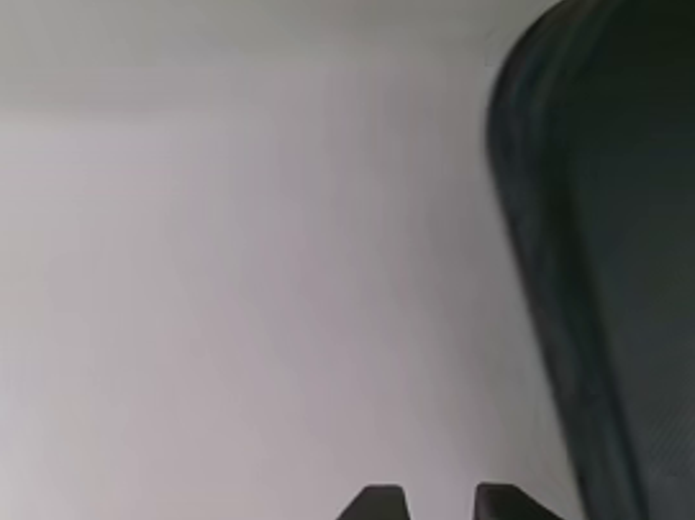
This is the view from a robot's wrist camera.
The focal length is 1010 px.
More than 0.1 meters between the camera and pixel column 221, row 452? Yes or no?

yes

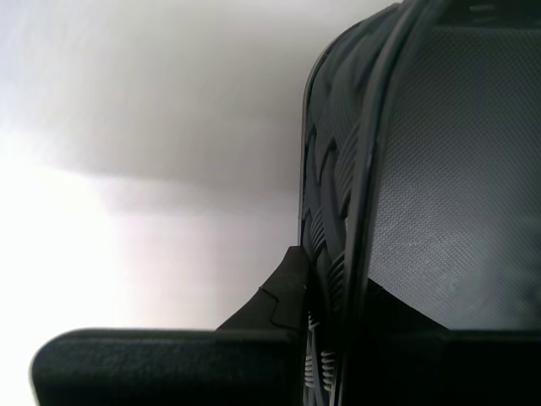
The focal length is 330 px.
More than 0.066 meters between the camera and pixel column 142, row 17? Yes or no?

yes

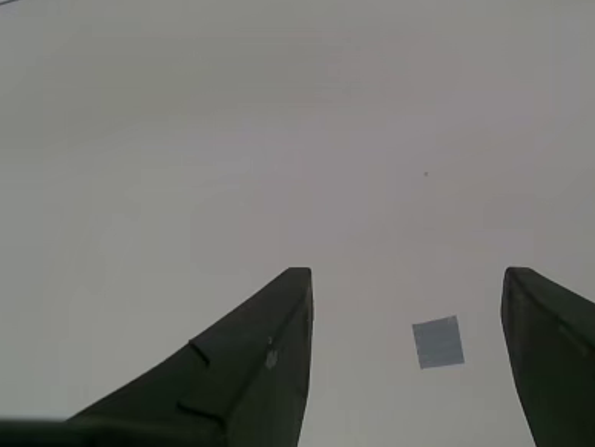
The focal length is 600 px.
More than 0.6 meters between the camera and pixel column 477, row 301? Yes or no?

no

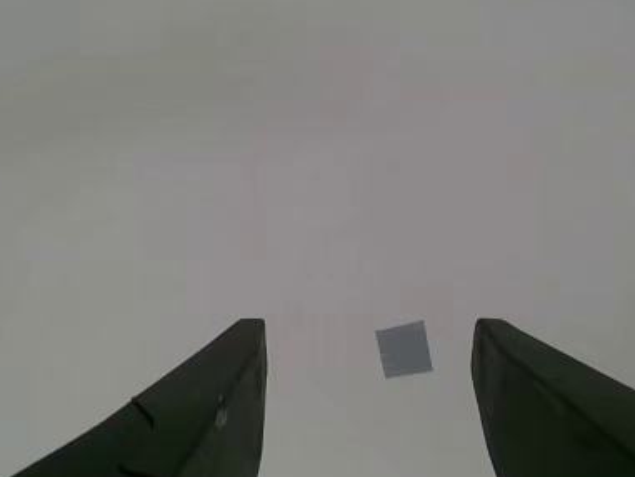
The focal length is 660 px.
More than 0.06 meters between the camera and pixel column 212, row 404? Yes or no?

yes

